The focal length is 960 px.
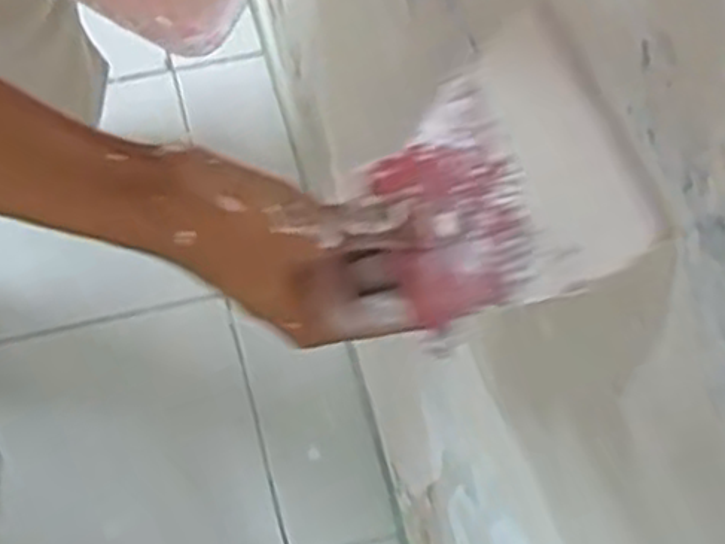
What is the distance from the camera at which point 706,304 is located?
0.345m

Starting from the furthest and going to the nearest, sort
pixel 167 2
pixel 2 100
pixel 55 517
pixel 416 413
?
1. pixel 55 517
2. pixel 416 413
3. pixel 167 2
4. pixel 2 100

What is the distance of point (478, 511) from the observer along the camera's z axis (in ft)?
2.383

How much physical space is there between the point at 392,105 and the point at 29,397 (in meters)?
0.546

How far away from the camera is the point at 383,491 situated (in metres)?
1.016

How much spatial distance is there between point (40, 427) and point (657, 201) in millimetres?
793

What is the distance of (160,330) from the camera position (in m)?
1.035

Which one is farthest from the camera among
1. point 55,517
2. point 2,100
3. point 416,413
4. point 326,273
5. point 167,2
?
point 55,517

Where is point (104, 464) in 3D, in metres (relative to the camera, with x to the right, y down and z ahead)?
(-0.272, 0.202, 0.989)

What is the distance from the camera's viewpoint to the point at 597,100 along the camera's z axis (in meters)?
0.391

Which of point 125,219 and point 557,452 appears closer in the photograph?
point 125,219

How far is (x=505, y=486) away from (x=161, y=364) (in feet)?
1.624

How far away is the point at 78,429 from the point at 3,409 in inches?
3.23

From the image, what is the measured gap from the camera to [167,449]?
100.3 cm

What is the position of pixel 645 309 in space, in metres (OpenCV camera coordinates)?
(0.113, 0.015, 0.396)

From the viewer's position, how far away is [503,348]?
57.3cm

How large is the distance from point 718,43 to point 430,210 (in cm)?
13.2

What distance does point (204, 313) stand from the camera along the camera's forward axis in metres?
1.045

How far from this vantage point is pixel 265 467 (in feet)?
3.308

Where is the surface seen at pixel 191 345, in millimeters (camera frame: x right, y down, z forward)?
(-187, 80, 1034)

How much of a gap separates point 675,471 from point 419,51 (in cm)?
31.6

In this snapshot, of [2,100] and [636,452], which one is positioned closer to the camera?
[2,100]

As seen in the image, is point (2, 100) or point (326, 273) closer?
point (2, 100)
